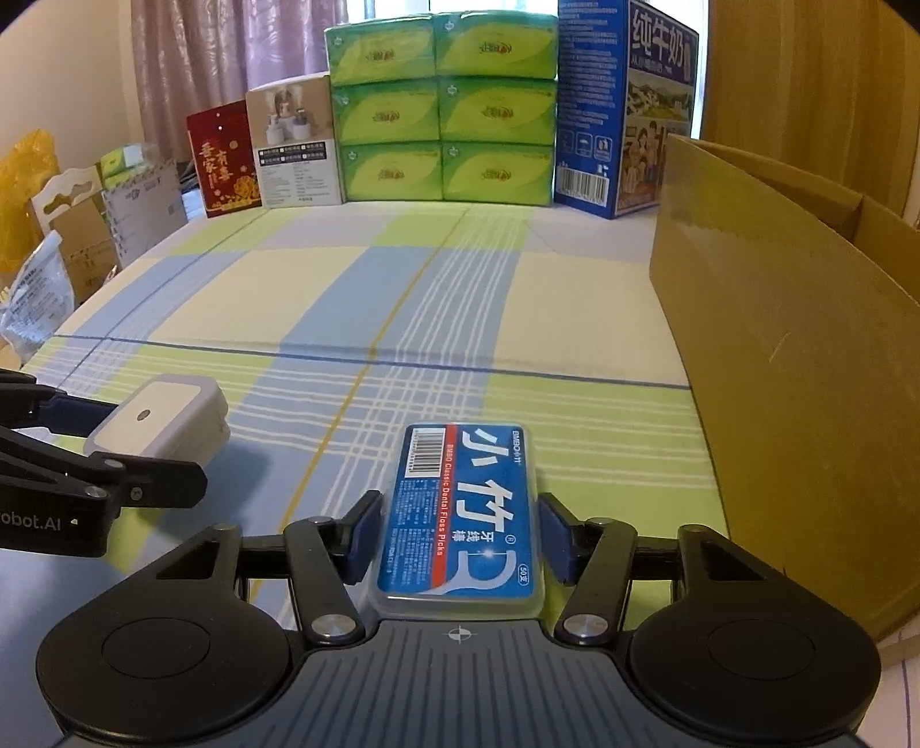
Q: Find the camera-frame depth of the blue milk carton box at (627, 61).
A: 321 mm
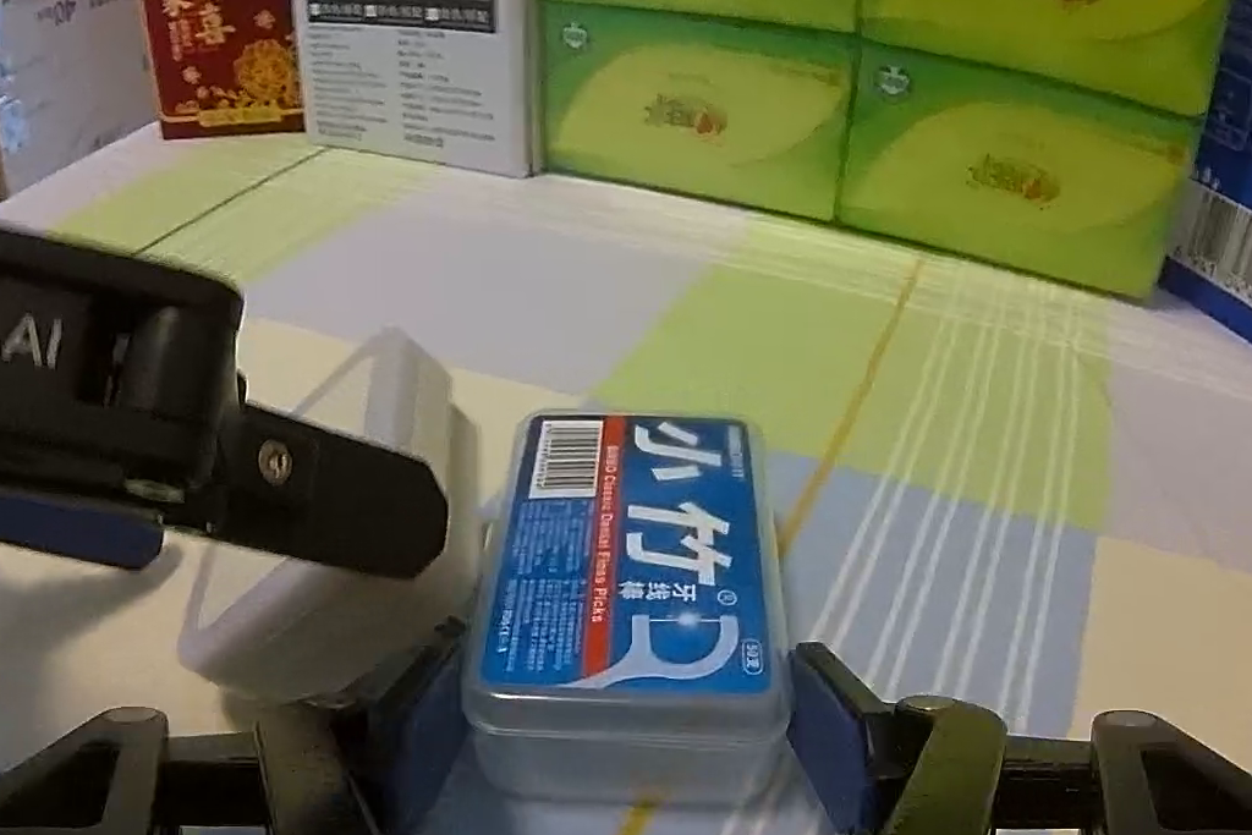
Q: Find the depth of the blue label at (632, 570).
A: 161 mm
